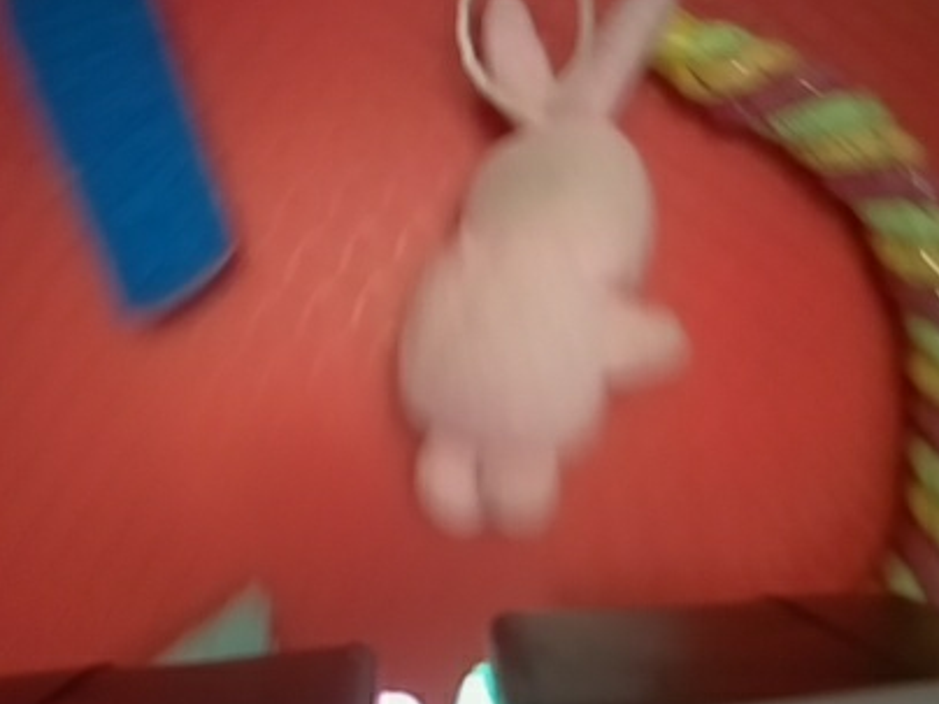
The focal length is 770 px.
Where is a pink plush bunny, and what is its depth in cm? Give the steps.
Location: (531, 326)
Edge pixels: (511, 531), (598, 34)
Span in pixels = sqrt((598 - 511)**2 + (531 - 34)**2) = 505 px
Real span ~ 9.2 cm
Depth = focal length * real span / span in pixels = 770 * 9.2 / 505 = 14.0 cm
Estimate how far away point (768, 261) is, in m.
0.162
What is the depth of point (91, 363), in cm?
15.9
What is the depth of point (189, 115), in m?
0.151
